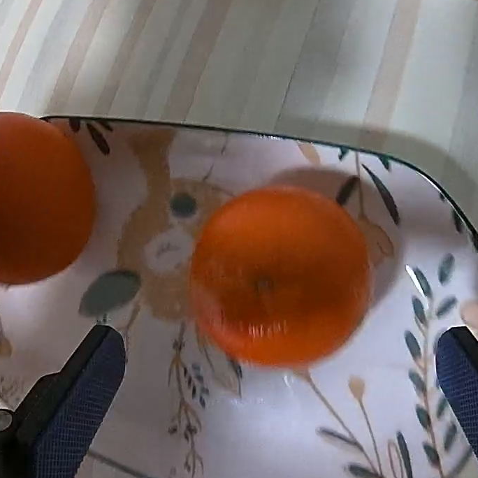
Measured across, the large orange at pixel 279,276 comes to 58 mm.
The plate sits 165 mm from the camera.
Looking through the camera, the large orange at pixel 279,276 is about 129 mm away.
